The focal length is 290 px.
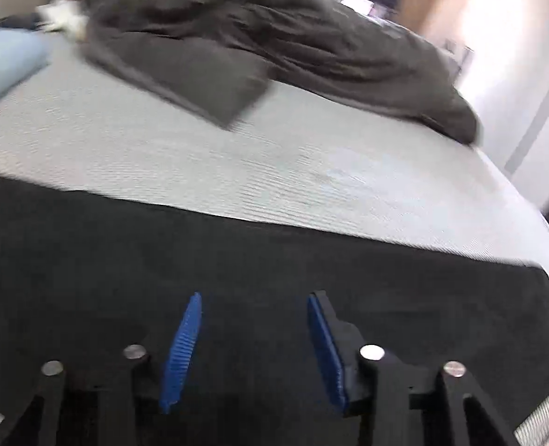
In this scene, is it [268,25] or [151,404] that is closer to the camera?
[151,404]

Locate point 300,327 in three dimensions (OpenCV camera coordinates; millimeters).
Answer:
(23, 88, 231)

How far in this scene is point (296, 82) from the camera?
0.745 m

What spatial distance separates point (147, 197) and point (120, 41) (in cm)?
49.0

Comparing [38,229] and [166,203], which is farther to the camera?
[166,203]

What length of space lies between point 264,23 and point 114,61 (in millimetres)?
407

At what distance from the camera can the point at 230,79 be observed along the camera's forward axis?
20.66 inches

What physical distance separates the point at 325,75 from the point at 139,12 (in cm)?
56.0

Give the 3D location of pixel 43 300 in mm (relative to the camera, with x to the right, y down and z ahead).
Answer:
(-182, 61, 166)

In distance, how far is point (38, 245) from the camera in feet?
0.642

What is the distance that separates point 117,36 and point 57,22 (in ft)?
1.519

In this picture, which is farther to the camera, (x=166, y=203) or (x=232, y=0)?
(x=232, y=0)

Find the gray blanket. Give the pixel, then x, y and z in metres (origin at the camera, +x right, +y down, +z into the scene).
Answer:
(285,38), at (0.040, -0.514, 0.680)

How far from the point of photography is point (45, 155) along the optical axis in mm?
278

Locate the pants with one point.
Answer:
(215, 266)

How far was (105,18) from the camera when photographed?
0.520 m

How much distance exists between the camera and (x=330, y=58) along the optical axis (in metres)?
0.731

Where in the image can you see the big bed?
(308, 173)

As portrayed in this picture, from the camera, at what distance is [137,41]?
1.639ft

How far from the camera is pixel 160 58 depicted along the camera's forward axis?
1.609ft
